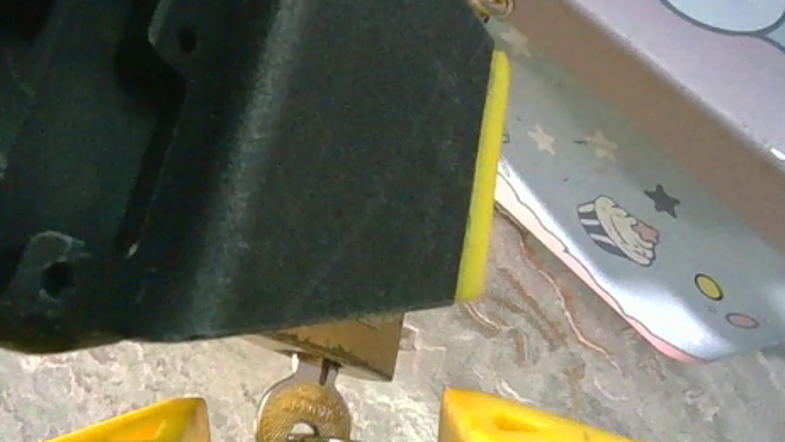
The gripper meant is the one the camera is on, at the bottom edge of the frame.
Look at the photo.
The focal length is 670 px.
Relative to the gripper's fingertips, the key located at 303,427 is positioned 3 mm to the left, 0 mm down and 0 mm forward.
The side-to-side move that centers the gripper on the padlock located at 344,349 is 3 mm to the right.
Laterally, the tin located at 655,107 lies away from the gripper tips by 50 mm to the right.
For the arm to point straight at the tin located at 655,107, its up/down shift in the gripper's own frame is 38 mm up.
